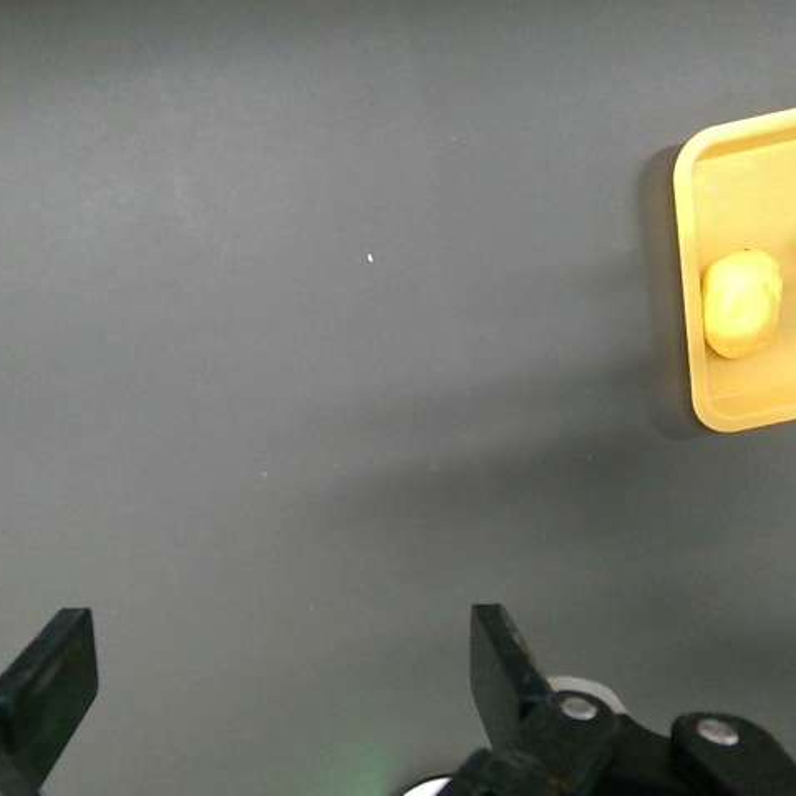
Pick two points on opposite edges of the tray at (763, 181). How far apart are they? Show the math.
Real size ~ 26.1 cm
Opposite edges: (762, 116), (762, 425)
Apparent size = 425 - 116 = 309 px
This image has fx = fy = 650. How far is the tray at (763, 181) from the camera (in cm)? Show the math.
Distance from the camera = focal length * real size / apparent size = 650 * 26.1 / 309 = 54.9 cm
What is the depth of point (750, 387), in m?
0.594
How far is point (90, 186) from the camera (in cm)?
54.6
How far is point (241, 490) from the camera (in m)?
0.608
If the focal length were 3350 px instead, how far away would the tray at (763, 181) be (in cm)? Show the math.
Distance from the camera = focal length * real size / apparent size = 3350 * 26.1 / 309 = 283.0 cm
